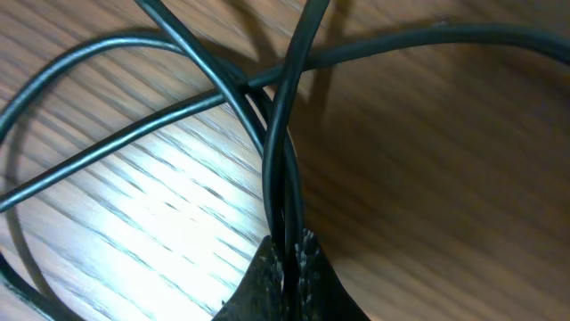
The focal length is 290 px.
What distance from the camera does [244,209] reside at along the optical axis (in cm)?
9.7

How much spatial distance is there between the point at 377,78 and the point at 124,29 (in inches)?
3.00

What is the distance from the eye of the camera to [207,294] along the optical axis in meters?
0.107

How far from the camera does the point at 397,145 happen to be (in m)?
0.088

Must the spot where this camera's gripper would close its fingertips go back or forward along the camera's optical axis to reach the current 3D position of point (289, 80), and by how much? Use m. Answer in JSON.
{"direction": "back", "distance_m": 0.020}

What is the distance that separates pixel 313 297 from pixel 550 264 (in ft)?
0.291

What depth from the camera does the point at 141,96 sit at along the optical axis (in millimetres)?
90

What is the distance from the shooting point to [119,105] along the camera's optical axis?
0.091 meters

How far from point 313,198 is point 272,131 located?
3.0 cm

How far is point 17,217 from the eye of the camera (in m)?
0.105

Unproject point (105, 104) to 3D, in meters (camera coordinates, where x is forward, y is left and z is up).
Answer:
(0.092, 0.056, 0.017)

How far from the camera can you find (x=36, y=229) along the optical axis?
0.105m

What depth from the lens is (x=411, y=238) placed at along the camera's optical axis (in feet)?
0.311

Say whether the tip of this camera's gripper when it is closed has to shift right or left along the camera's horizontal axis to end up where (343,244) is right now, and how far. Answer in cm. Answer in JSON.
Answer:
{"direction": "right", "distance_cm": 2.1}

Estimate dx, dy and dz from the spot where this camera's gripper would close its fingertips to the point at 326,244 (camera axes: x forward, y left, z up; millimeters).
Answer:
(3, -15, 6)

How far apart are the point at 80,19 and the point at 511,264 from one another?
0.512ft

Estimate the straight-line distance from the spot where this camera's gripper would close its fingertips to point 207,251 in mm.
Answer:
27

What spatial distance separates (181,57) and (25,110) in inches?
2.23

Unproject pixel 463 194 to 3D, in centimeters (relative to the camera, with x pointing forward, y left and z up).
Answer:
(9.0, -5.7, -1.1)

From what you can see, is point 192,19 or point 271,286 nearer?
point 271,286

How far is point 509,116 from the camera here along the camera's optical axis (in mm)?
83

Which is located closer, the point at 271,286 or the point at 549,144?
the point at 271,286

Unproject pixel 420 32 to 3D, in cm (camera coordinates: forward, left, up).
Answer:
(7.9, -3.8, 3.5)

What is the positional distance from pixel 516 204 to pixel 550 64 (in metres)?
0.041
